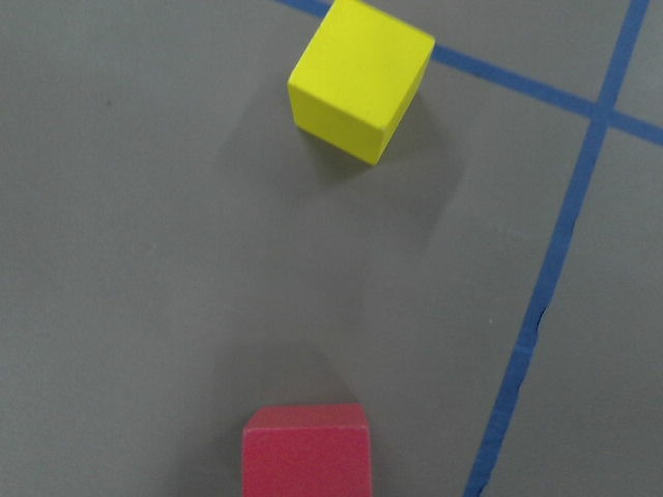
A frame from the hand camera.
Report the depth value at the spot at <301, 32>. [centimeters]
26.7
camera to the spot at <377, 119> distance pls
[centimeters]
21.0
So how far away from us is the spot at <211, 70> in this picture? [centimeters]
26.5
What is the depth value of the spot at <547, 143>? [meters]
0.259
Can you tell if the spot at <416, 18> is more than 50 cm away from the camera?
no
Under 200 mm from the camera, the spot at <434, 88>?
no
